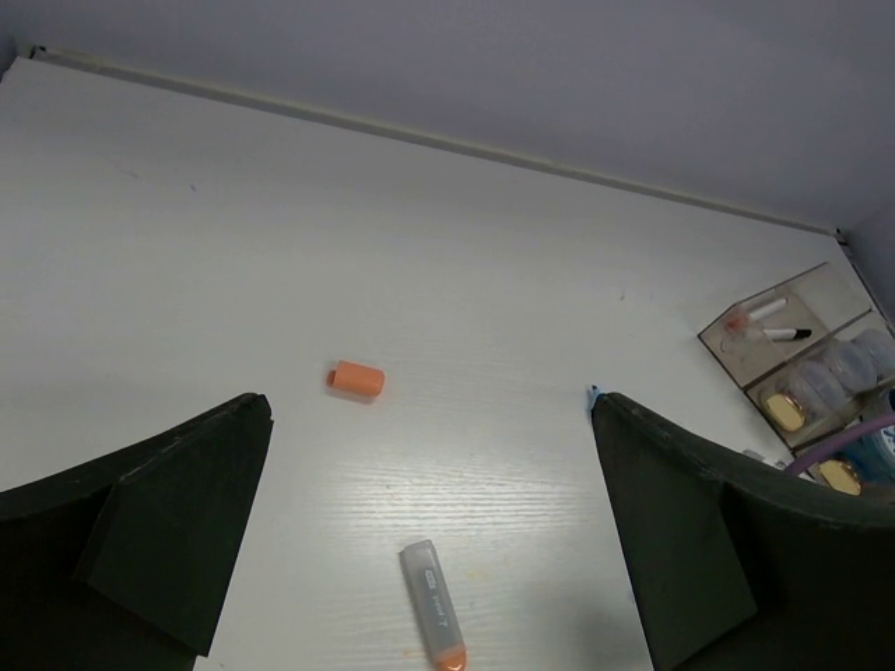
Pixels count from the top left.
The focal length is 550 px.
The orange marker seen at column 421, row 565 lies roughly twenty-eight centimetres from the fingertips.
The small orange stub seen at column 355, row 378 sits thirty centimetres from the gripper's fingertips.
